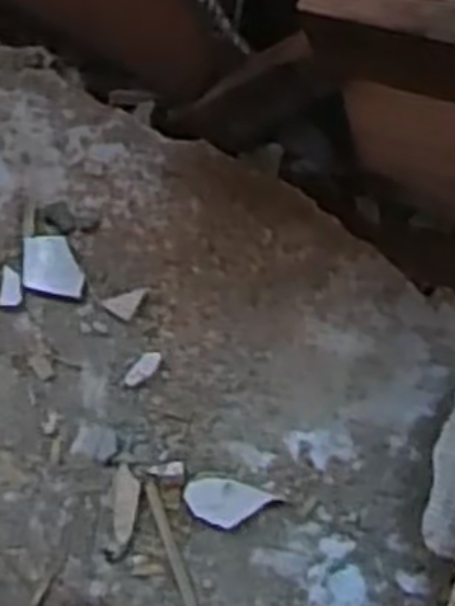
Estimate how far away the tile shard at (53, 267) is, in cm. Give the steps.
Edge pixels: (54, 234), (54, 297)
Physical size: about 4.0 cm
Size in the image = 297 - 234 = 63 px
Focal length: about 1040 px
Distance from the camera = focal length * physical size / size in the image = 1040 * 4.0 / 63 = 66.0 cm
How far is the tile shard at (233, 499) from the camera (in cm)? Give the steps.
Edge pixels: (183, 493), (283, 500)
Physical size: about 6.0 cm
Size in the image = sqrt((283 - 183)^2 + (500 - 493)^2) = 100 px
Distance from the camera = focal length * physical size / size in the image = 1040 * 6.0 / 100 = 62.4 cm
